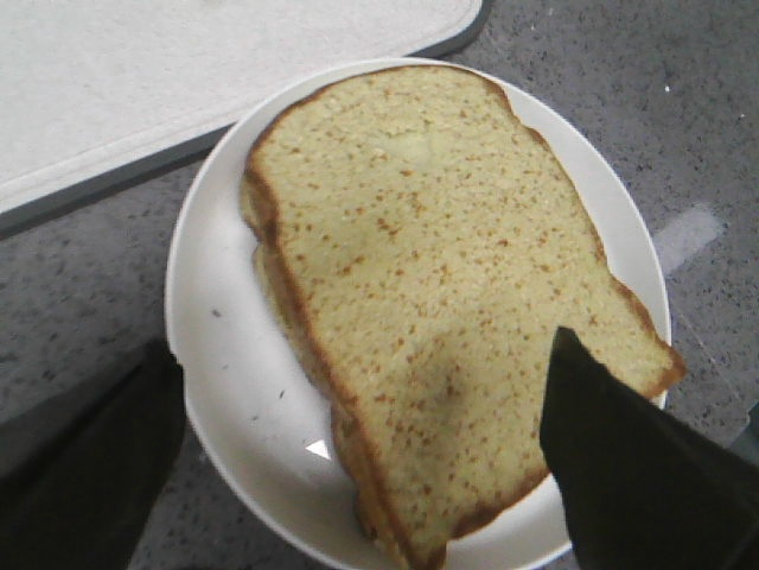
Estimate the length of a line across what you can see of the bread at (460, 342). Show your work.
Real size ≈ 13.4 cm
Endpoints: (308, 97), (543, 477)
Apparent size = sqrt((543 - 308)^2 + (477 - 97)^2) = 447 px
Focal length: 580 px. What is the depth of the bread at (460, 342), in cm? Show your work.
Distance from the camera = focal length * real size / apparent size = 580 * 13.4 / 447 = 17.4 cm
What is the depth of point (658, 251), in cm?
25.6
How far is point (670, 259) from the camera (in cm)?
25.6
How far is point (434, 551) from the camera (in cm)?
16.1
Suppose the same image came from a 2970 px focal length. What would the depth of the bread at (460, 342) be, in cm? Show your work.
Distance from the camera = focal length * real size / apparent size = 2970 * 13.4 / 447 = 89.0 cm
